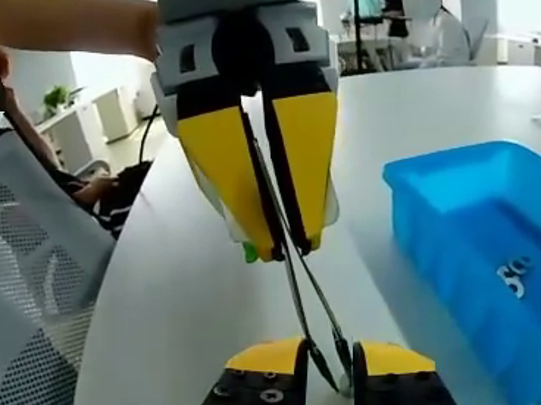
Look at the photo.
Question: What's the depth to the spot at (x=435, y=263)?
Answer: 14.8 cm.

Question: What's the camera's distance to the spot at (x=137, y=112)?
Answer: 411.2 cm.

Question: What's the spatial distance between the spot at (x=435, y=263) and the spot at (x=421, y=88)?
Answer: 52.1 cm.

